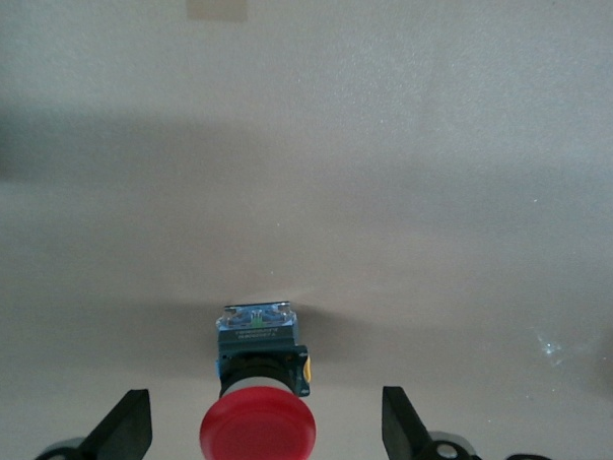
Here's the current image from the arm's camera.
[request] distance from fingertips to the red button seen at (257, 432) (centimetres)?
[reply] 2.7
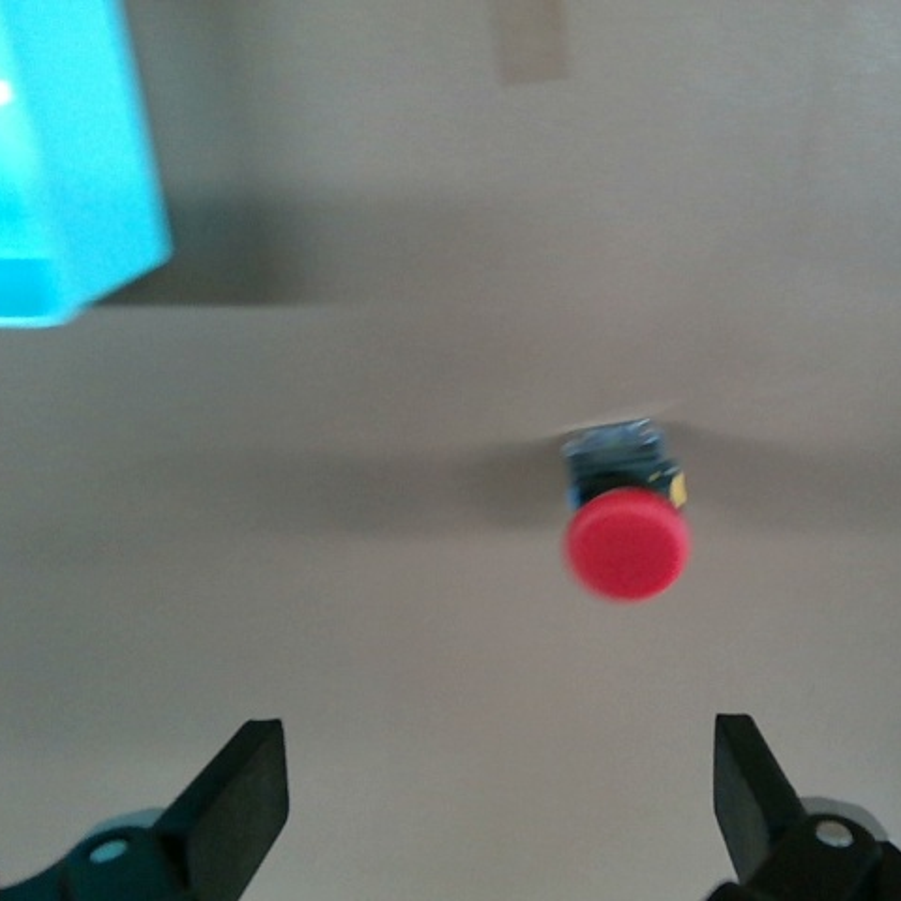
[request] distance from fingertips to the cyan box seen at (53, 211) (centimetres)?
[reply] 18.9
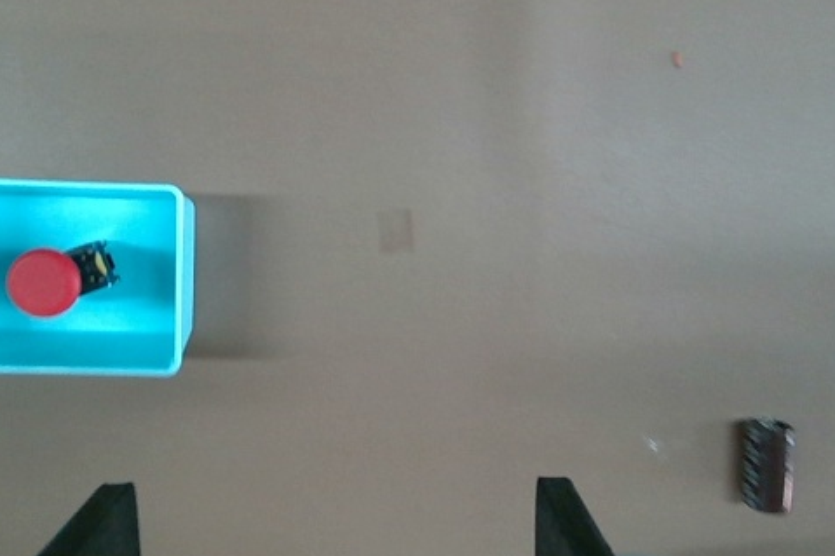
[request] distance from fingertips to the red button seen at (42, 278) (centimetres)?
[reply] 26.8
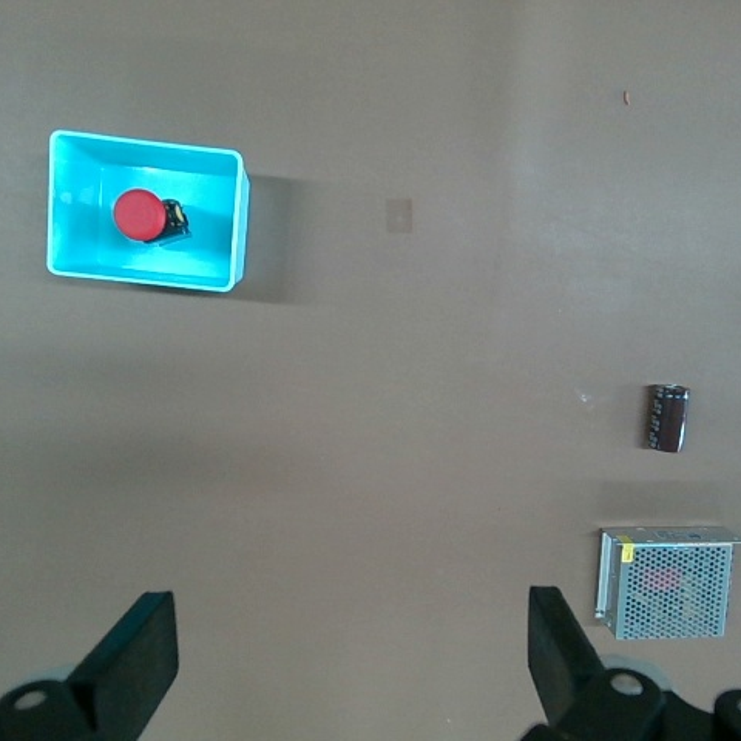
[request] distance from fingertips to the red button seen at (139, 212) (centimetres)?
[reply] 38.3
